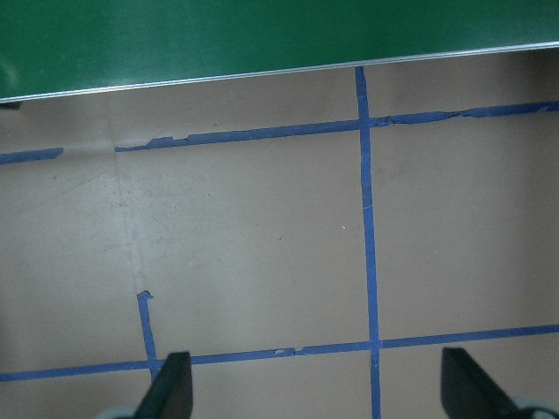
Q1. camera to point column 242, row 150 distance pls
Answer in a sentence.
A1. The depth of point column 242, row 150 is 41.5 centimetres.

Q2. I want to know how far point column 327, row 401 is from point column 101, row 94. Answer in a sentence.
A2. The distance from point column 327, row 401 to point column 101, row 94 is 41.1 centimetres.

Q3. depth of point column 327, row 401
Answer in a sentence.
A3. Point column 327, row 401 lies at roughly 46.8 centimetres from the camera.

